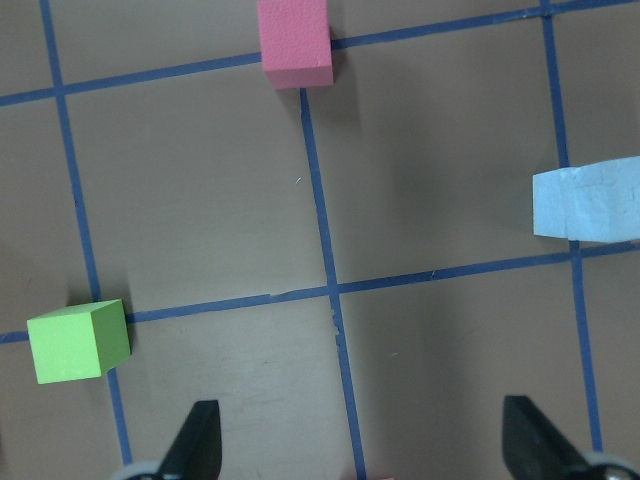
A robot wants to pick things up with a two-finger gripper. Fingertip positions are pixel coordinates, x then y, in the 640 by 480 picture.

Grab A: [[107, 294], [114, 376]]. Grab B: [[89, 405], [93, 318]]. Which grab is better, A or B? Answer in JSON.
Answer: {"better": "A", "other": "finger_hits_object"}

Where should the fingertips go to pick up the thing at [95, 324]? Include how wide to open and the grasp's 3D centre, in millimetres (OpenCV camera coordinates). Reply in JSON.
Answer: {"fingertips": [[81, 382], [85, 295]], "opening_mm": 86, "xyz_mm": [-233, 95, 451]}

